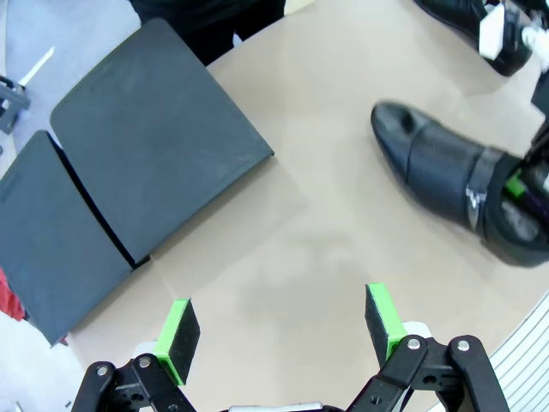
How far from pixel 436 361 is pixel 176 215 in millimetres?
316

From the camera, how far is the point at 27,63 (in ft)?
5.61

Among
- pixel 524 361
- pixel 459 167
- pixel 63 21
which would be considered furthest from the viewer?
pixel 63 21

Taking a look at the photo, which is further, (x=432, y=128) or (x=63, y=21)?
(x=63, y=21)

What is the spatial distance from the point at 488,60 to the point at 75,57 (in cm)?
223.1

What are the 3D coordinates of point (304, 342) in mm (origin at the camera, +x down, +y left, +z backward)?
(164, -33, -367)

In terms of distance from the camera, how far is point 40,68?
166.3 centimetres

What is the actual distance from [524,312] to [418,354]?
1.317ft

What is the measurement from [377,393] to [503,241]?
26.8 centimetres

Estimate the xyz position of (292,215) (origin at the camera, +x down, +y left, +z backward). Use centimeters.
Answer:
(0.5, -1.9, -39.5)

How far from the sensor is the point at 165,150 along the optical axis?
1.137 feet

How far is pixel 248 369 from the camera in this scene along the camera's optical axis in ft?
1.21

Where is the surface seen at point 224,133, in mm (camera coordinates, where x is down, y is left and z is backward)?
(-88, 61, -347)

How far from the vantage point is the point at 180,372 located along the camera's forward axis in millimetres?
105

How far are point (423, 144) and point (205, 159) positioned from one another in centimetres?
24.6

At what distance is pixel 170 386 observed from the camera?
0.273 feet

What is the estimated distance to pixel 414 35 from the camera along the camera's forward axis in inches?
16.28

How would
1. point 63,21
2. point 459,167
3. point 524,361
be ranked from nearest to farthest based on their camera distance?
point 459,167
point 524,361
point 63,21

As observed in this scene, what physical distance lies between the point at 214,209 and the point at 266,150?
4.56 inches

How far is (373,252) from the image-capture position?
37.3 cm

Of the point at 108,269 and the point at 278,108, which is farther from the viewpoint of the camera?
the point at 278,108

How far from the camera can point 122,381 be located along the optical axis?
87 mm

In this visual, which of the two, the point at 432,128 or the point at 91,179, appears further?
the point at 91,179
